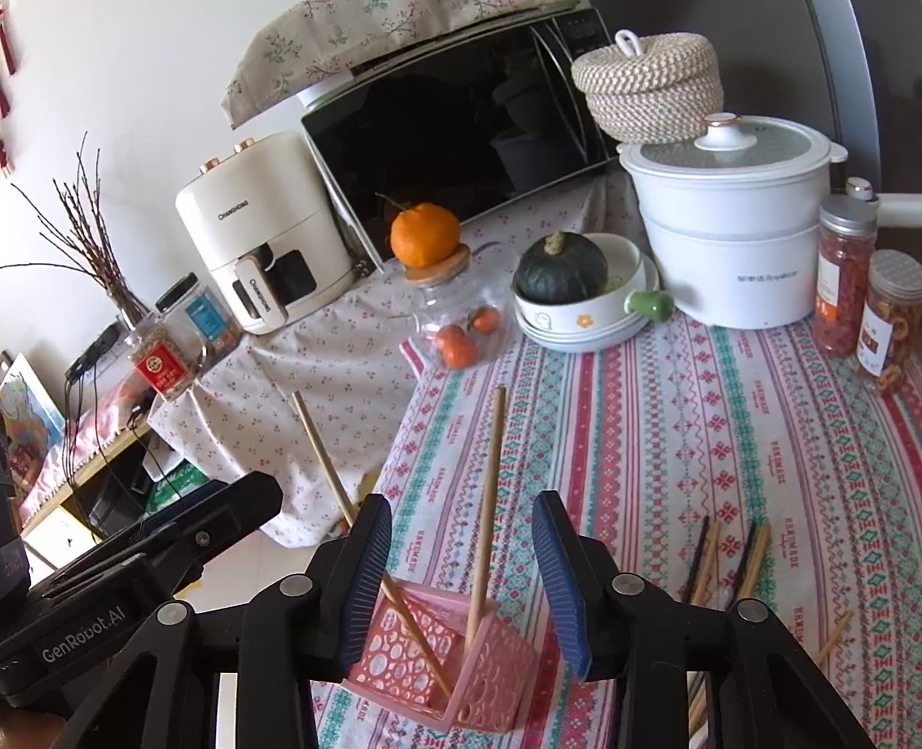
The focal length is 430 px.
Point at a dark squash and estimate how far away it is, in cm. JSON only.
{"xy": [565, 269], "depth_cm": 41.9}
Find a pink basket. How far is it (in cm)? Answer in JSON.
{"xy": [392, 674], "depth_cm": 22.1}
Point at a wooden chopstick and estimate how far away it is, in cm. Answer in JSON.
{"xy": [392, 591], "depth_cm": 22.6}
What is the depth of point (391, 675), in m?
0.221
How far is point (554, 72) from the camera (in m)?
0.469
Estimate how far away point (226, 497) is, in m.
0.127
